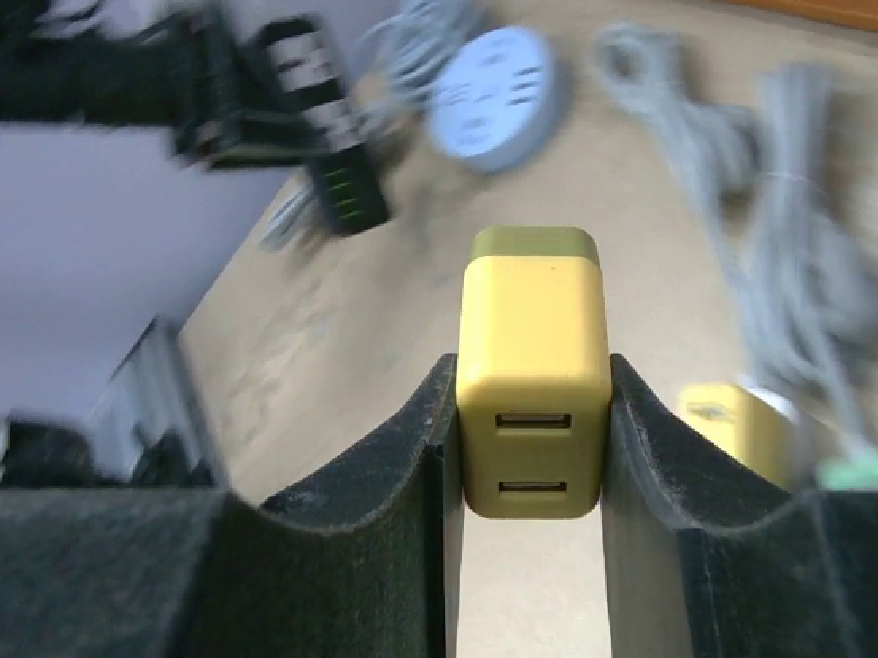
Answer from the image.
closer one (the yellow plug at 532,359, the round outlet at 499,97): The yellow plug.
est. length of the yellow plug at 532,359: 0.054 m.
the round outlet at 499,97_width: 0.108 m.
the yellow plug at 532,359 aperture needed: 0.025 m.
